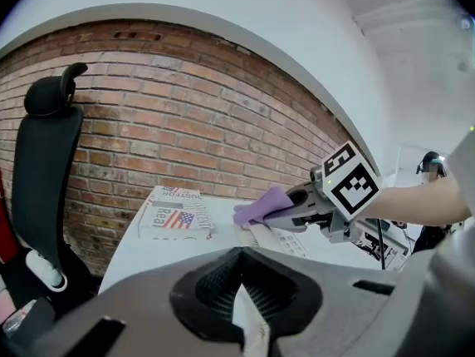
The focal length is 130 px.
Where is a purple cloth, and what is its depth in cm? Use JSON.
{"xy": [275, 200], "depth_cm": 21.2}
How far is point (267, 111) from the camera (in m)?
0.545
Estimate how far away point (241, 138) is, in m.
0.540
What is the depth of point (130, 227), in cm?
23.6
